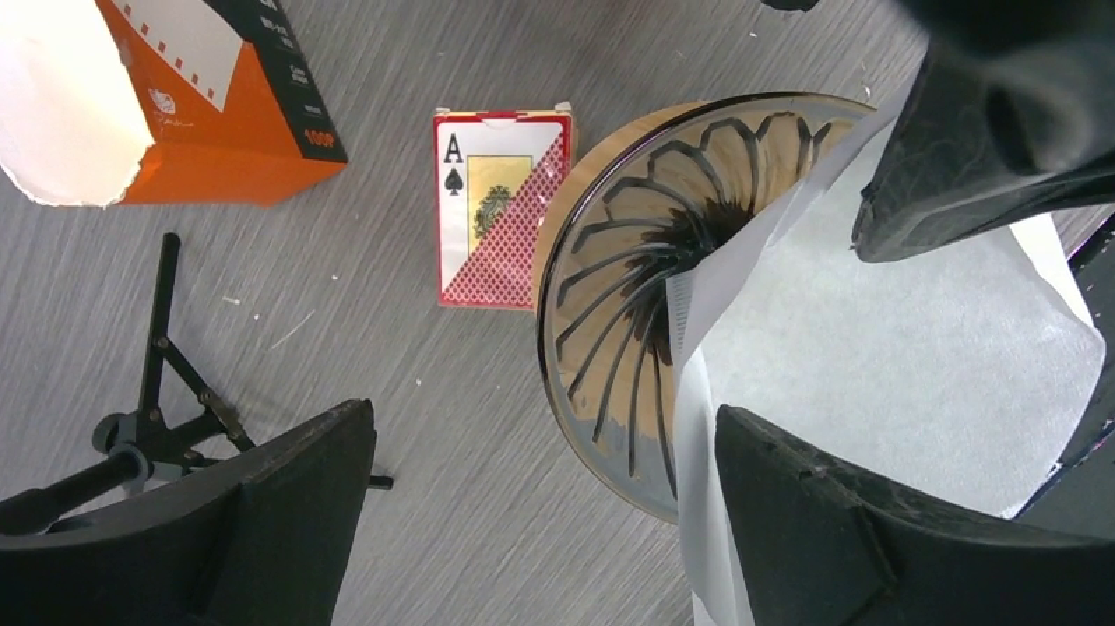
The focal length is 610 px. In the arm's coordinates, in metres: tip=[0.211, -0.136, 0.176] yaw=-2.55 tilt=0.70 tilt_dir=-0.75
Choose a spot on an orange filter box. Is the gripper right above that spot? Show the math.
Orange filter box: at (144, 101)
Spot straight below the gripper: (608, 312)
Gap right in the image ~ -0.134 m
Gap up in the image ~ 0.083 m
Image right, in the arm's axes = (cos(yaw), sin(yaw)) = (cos(-2.55), sin(-2.55)) = (-0.830, -0.558)
Image up, in the arm's axes = (-sin(yaw), cos(yaw)) = (0.558, -0.830)
Move = gap right * image right + gap up * image up = -0.134 * (-0.830, -0.558) + 0.083 * (0.558, -0.830) = (0.158, 0.006) m
New position = tip + move = (0.211, -0.136) + (0.158, 0.006) = (0.369, -0.130) m
Length of the move = sqrt(0.158**2 + 0.006**2) = 0.158 m
Lined up (within 0.02 m)? 0.158 >= 0.02, so no
